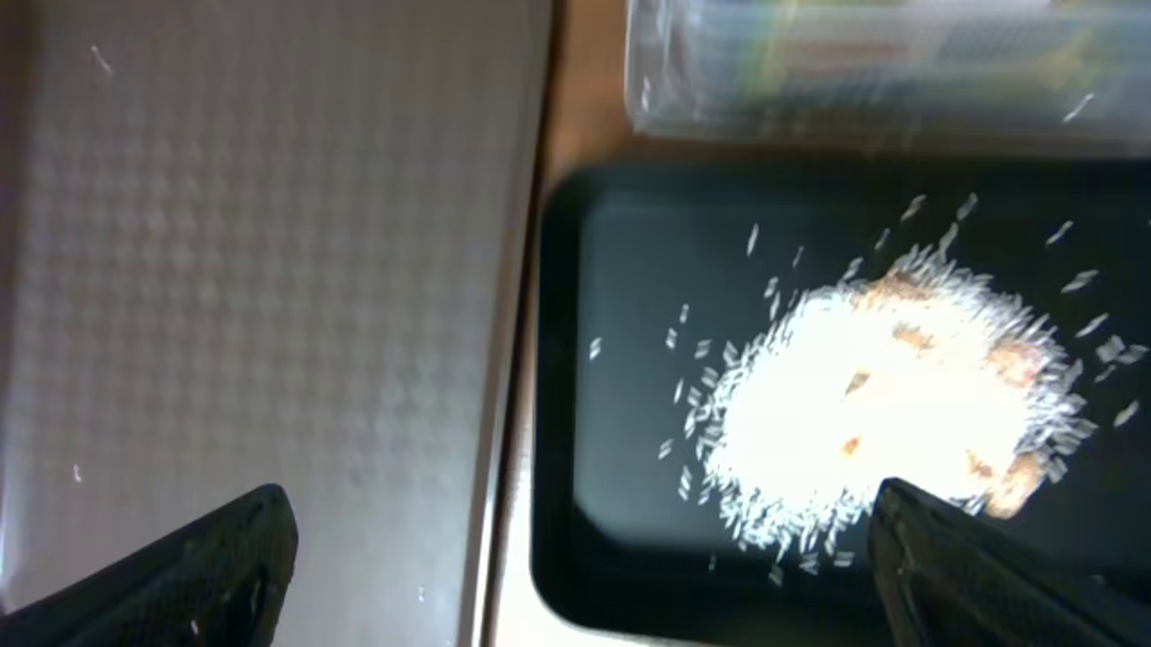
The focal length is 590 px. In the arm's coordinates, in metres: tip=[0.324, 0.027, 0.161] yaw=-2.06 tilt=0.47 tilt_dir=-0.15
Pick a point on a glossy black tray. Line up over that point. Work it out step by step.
Glossy black tray: pixel (630, 270)
Where the gripper would land: (634, 402)
Offset right in the image ~ -0.002 m
Offset up in the image ~ 0.059 m
Image right, in the arm's axes = (cos(yaw), sin(yaw)) = (cos(-2.06), sin(-2.06)) = (-0.470, -0.883)
Image up, in the arm's axes = (-sin(yaw), cos(yaw)) = (0.883, -0.470)
Move = offset right * image right + offset up * image up = -0.002 * (-0.470, -0.883) + 0.059 * (0.883, -0.470) = (0.053, -0.026) m
Goal = tip + move = (0.324, 0.027) + (0.053, -0.026) = (0.377, 0.001) m
Length of the move = sqrt(0.053**2 + (-0.026)**2) = 0.059 m
Already lined up (within 0.02 m)? 0.059 >= 0.02, so no
